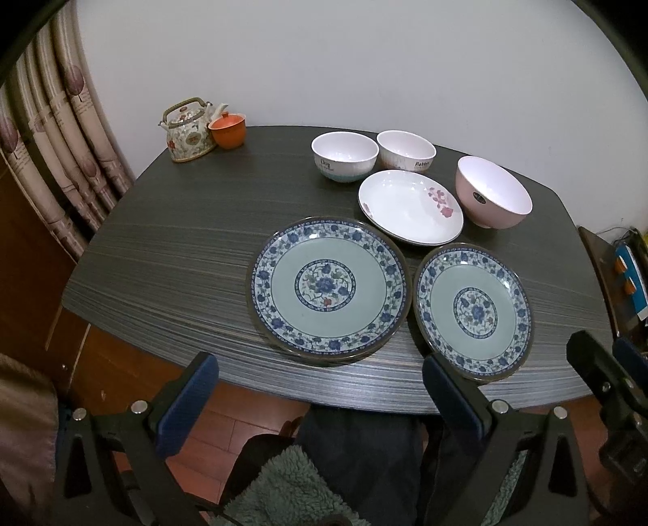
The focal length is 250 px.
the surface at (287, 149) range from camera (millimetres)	487
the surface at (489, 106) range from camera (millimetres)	379
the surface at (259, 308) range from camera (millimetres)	271
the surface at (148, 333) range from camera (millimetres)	271
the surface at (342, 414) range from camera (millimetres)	233
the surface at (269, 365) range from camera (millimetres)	256
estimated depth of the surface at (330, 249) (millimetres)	327
